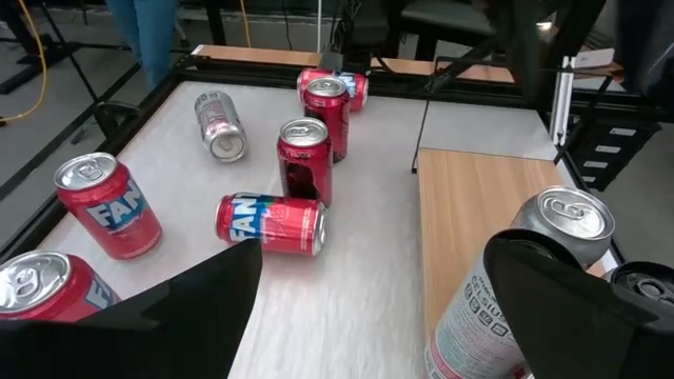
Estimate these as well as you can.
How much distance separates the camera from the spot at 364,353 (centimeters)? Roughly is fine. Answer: Around 34 centimeters.
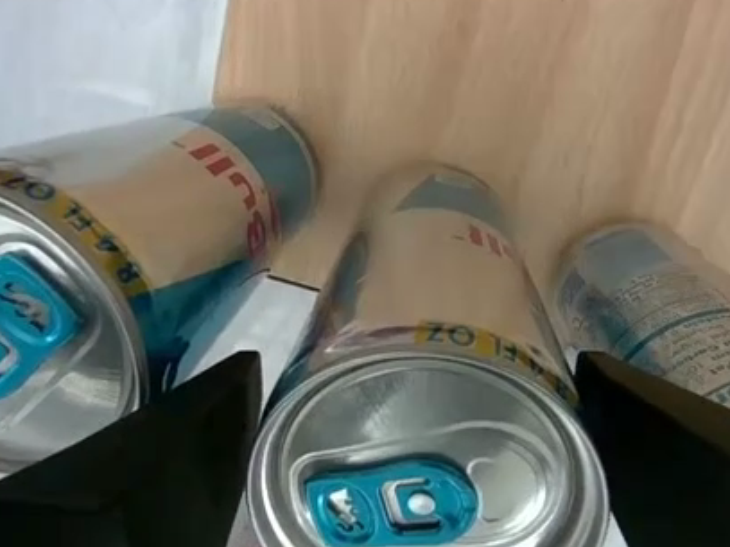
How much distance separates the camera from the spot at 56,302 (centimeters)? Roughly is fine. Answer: Around 8 centimeters.
